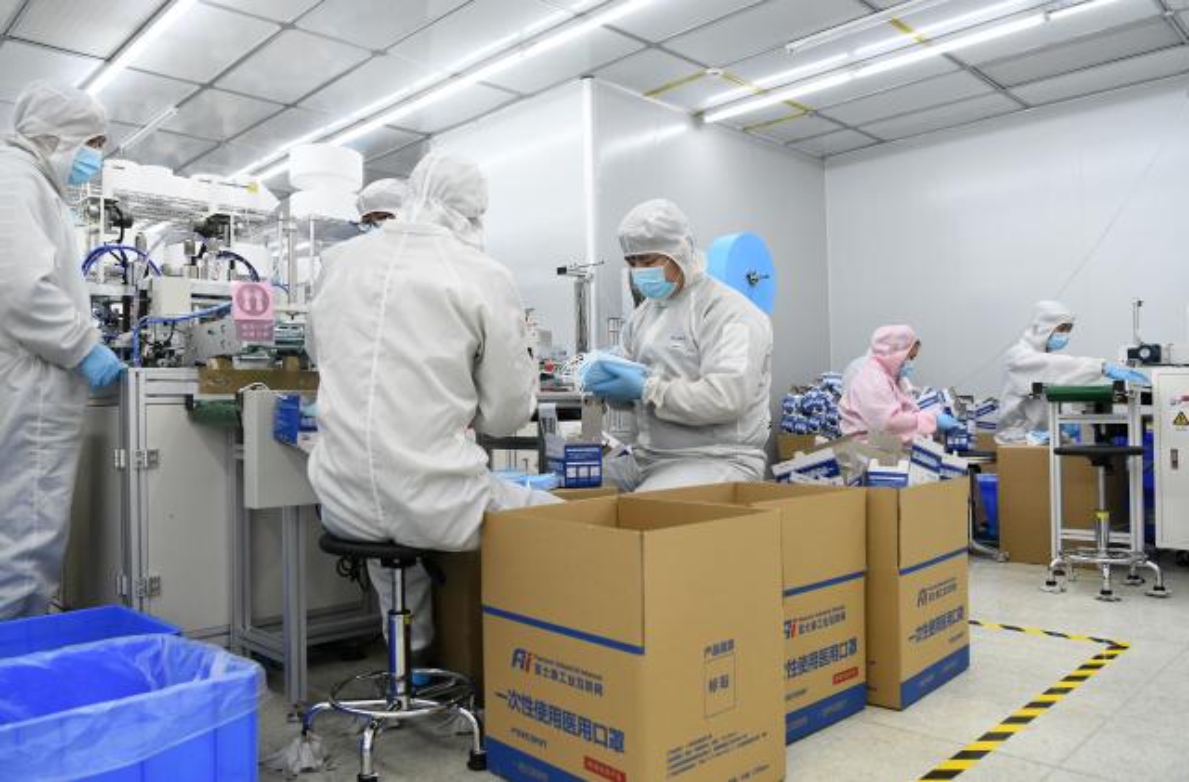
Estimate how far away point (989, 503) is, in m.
4.613
